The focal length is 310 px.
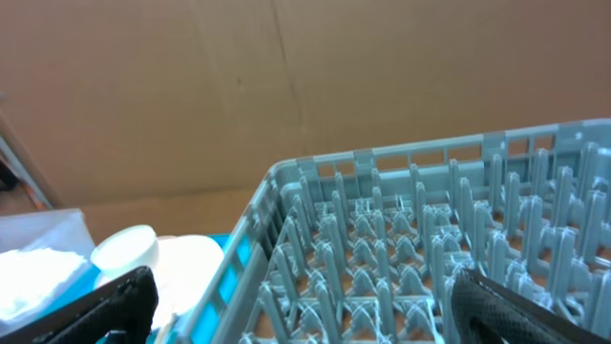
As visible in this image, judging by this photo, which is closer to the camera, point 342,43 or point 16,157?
point 342,43

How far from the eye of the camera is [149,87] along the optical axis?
2.148ft

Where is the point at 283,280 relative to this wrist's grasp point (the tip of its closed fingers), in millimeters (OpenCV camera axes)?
(-22, 90, 256)

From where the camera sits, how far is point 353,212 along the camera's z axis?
0.500 m

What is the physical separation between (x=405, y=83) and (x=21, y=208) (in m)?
1.126

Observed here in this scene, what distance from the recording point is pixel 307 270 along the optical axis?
40.5cm

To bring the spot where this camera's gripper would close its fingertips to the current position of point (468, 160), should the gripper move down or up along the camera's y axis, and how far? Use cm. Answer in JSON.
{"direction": "up", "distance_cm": 5.2}

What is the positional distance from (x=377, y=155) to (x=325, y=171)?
9.6 centimetres

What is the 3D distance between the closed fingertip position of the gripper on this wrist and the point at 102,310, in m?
0.052

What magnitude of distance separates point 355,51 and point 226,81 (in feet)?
0.840

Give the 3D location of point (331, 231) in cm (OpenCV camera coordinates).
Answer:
(3.5, 7.5, 38.1)

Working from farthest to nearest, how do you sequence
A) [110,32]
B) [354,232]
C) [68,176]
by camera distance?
[68,176], [110,32], [354,232]

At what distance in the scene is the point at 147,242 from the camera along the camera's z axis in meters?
0.397

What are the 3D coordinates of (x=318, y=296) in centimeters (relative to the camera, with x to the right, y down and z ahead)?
(1.4, 11.1, 27.3)

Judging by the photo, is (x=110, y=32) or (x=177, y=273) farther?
(x=110, y=32)

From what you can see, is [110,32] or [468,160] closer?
[468,160]

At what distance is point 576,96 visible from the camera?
51.0 cm

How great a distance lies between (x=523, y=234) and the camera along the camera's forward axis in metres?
0.347

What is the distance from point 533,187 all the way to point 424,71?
251 mm

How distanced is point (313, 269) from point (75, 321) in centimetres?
35.4

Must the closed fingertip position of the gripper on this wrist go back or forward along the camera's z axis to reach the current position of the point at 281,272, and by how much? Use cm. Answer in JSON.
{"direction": "forward", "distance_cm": 25.3}

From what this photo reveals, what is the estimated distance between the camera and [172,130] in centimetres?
69.0

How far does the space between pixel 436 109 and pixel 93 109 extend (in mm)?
744

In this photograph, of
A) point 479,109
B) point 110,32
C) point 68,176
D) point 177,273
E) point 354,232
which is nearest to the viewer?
point 177,273

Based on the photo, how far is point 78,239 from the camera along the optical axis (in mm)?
522

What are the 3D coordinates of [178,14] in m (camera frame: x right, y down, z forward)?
(-0.234, -0.292, 0.576)

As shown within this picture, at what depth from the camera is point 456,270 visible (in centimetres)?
34.7
